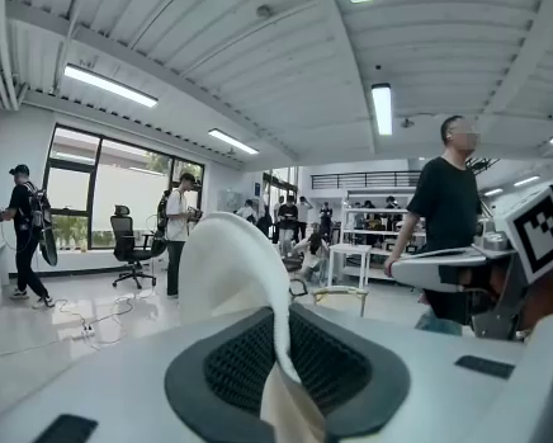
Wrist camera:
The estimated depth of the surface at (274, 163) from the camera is 491 cm.
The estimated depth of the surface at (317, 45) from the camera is 140 cm.
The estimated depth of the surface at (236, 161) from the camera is 517 cm.
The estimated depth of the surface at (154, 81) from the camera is 187 cm.
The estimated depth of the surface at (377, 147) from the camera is 374 cm.
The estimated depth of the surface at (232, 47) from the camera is 148 cm.
